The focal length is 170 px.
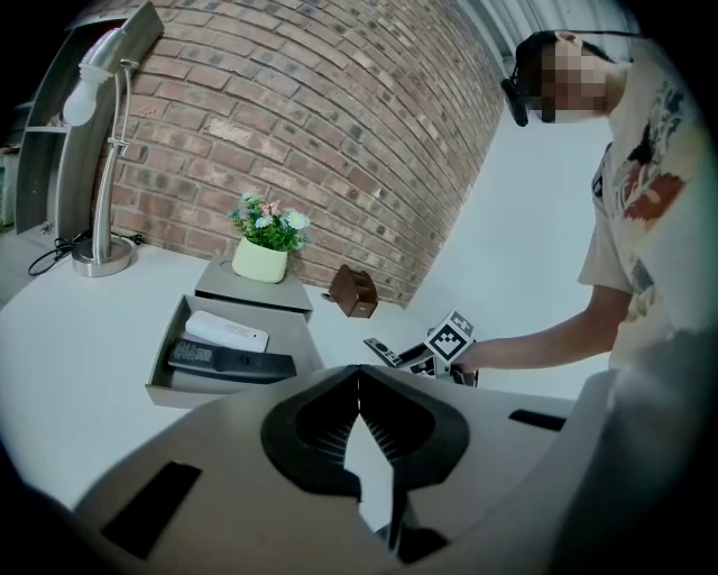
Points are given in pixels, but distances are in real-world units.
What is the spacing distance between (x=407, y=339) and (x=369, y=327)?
15.9 centimetres

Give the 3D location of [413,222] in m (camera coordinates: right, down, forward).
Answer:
(0.245, -0.273, 0.702)

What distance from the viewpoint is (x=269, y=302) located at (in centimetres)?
31.3

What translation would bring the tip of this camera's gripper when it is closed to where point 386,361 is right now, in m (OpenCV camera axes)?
(0.062, 0.130, 0.276)

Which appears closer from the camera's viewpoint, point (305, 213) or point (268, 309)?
point (268, 309)

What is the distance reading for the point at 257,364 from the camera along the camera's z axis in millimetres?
205

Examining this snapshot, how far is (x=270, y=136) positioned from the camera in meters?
0.326

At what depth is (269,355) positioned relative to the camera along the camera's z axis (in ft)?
0.754

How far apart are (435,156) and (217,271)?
859mm

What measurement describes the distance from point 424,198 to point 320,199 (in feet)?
1.513

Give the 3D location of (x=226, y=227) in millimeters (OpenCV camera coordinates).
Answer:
(-360, -158, 384)

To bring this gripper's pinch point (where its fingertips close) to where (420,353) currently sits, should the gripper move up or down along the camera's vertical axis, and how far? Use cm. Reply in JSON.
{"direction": "down", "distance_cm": 10.5}

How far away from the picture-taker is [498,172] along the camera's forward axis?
0.667m

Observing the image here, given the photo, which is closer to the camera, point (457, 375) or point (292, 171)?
point (457, 375)

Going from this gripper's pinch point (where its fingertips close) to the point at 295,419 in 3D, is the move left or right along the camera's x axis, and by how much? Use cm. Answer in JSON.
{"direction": "left", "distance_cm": 2.9}

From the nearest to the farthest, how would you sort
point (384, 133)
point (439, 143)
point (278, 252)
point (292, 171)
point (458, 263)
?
1. point (278, 252)
2. point (292, 171)
3. point (384, 133)
4. point (439, 143)
5. point (458, 263)

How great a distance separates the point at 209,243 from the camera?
1.236ft

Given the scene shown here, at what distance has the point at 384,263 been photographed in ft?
2.406

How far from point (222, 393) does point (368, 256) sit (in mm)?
612

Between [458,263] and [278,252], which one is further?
[458,263]

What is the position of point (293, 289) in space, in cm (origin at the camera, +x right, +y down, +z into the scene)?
(-16.2, 1.0, 41.1)

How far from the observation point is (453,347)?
0.275 meters

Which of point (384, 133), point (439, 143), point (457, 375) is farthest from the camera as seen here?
point (439, 143)

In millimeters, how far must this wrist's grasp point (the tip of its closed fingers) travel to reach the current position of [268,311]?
271

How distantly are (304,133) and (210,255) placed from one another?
431 millimetres

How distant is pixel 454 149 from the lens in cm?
60.4

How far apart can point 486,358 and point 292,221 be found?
1.464 feet
